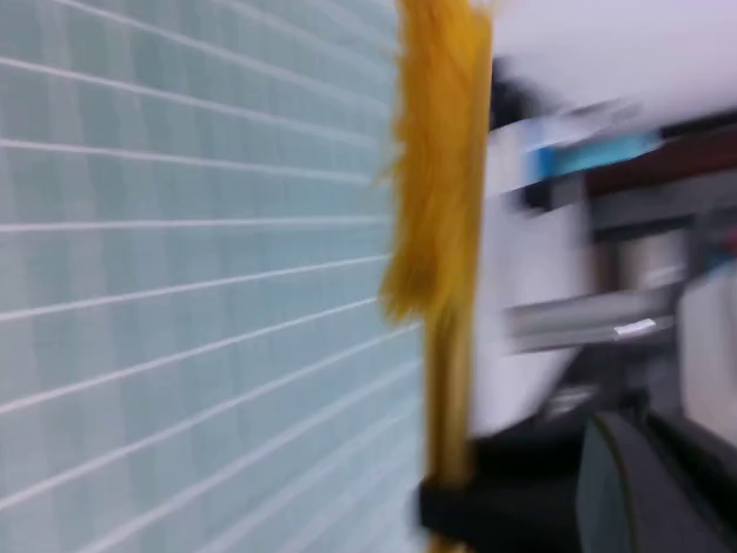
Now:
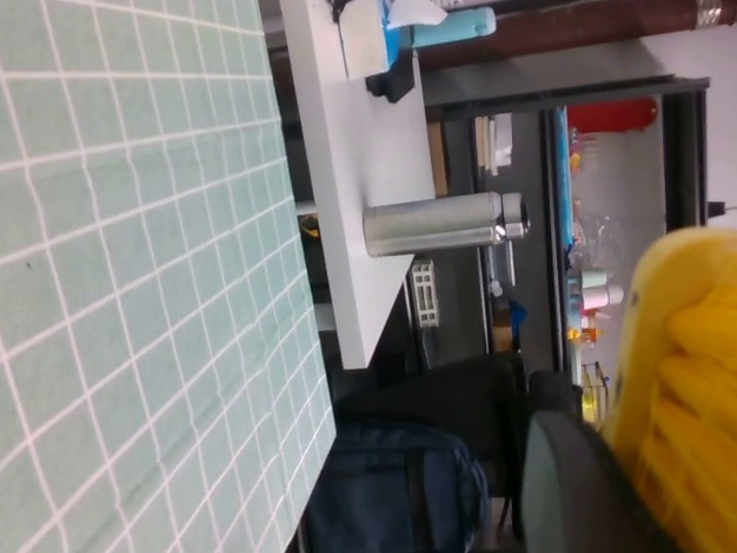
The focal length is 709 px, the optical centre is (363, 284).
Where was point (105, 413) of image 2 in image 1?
[269, 409]
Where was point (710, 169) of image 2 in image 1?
out of view
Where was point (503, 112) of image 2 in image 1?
[654, 234]
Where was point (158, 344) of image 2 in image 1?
[309, 371]
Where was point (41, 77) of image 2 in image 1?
[240, 171]
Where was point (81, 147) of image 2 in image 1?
[262, 220]
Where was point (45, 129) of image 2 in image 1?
[240, 204]
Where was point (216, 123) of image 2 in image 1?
[360, 216]
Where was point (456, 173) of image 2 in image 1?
hidden
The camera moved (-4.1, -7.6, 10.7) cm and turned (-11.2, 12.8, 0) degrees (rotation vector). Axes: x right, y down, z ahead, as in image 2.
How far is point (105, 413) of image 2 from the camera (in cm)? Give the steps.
Same point in image 1: (269, 409)
Lens distortion: small
With the camera's turn undone = (269, 409) rotated by (11.2, -12.8, 0) degrees = (102, 272)
Disparity in y = 272 − 413 = -141 px
Pixels from centre = 272 − 284 = -12 px
Depth = (focal length × move down − pixels from centre × move ahead) / disparity = (709 × (-7.6) − (-12) × 10.7) / (-141) = (-5388.4 − (-128.4)) / (-141) = -5260 / (-141) = 37.3 cm
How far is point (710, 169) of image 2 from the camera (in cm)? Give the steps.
Same point in image 1: out of view, so can't triangulate
Depth by eye ≈ 260.4 cm
